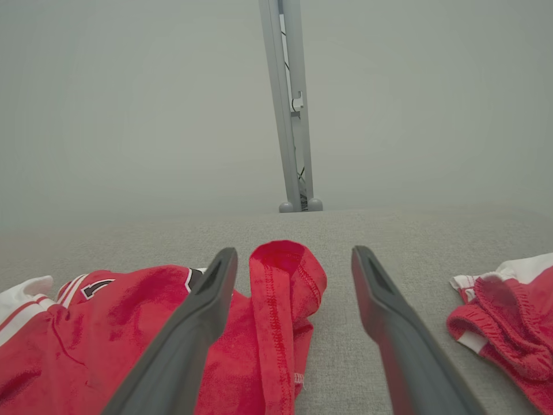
Of pixel (137, 45) and pixel (279, 335), which sits deeper in the scene? Reply in plain English.
Answer:
Measured from the camera, the farther of pixel (137, 45) and pixel (279, 335) is pixel (137, 45).
How far is pixel (533, 349) from pixel (391, 93)? In centimetres, please. Roughly is fine. Reply in plain English.
Answer:
The direct distance between pixel (533, 349) and pixel (391, 93) works out to 57 centimetres.
Which of the two, pixel (192, 388) or pixel (516, 345), is further from the camera? Reply in plain English.
Answer:
Depth comparison of pixel (192, 388) and pixel (516, 345): the farther is pixel (516, 345).
Estimate, in the real 3D scene, the distance from pixel (516, 345) to pixel (137, 45). In centimetres, please. Roughly is fine. Reply in plain English.
Answer:
Between pixel (516, 345) and pixel (137, 45), the distance is 77 centimetres.
Distance of pixel (315, 208) relative to pixel (279, 335)? In centimetres, please. Roughly is fine. Reply in plain English.
Answer:
The estimated distance from pixel (315, 208) to pixel (279, 335) is 60 centimetres.
distance camera pixel (391, 93)
In centimetres, please. Roughly is fine. Reply in plain English.
Answer:
The distance between the lens and pixel (391, 93) is 62 centimetres.
depth of pixel (533, 349)
In centimetres, please. Roughly is fine. Reply in plain English.
Answer:
The distance between the camera and pixel (533, 349) comes out to 16 centimetres.
